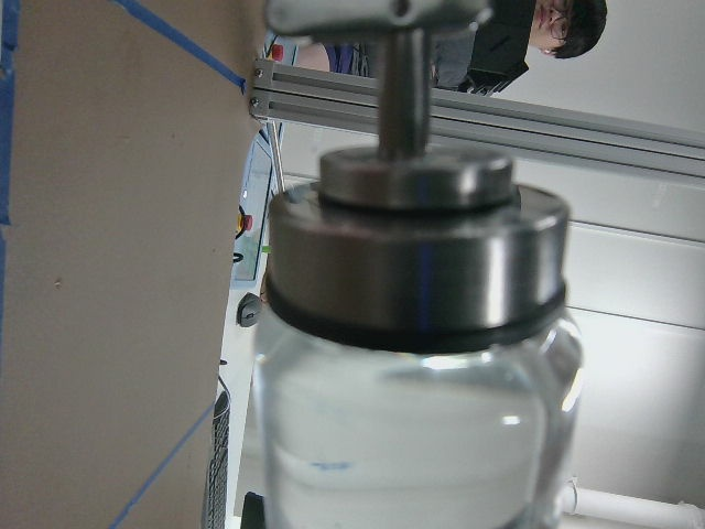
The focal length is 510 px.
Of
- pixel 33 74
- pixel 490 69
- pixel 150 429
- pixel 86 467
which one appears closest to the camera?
pixel 33 74

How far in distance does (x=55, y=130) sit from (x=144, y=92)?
0.333ft

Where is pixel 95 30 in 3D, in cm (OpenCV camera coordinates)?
(-14.7, -13.3, 28.9)

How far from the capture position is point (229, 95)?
0.530m

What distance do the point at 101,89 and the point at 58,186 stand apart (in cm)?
6.8

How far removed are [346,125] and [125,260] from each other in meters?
0.312

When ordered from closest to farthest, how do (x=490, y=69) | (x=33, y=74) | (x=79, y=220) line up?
(x=33, y=74) < (x=79, y=220) < (x=490, y=69)

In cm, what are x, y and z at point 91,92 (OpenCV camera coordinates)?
(-15.2, -9.9, 29.5)

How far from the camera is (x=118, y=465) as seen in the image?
1.361 feet

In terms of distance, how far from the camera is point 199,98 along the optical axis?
457 millimetres

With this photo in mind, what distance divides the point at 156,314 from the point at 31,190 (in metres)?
0.201

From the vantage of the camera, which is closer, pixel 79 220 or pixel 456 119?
pixel 79 220

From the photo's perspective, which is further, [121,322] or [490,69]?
[490,69]

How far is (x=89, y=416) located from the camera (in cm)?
35.7

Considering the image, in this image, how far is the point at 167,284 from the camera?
456 mm

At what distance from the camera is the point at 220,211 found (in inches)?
22.35

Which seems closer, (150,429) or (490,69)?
(150,429)

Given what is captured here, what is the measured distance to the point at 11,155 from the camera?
0.790 ft

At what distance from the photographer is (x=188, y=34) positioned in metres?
0.412

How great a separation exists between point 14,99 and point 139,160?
12.9 centimetres

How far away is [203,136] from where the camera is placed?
48.1 cm

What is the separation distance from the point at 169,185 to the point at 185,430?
300 mm

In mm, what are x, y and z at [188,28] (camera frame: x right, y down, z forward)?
(-133, -189, 410)
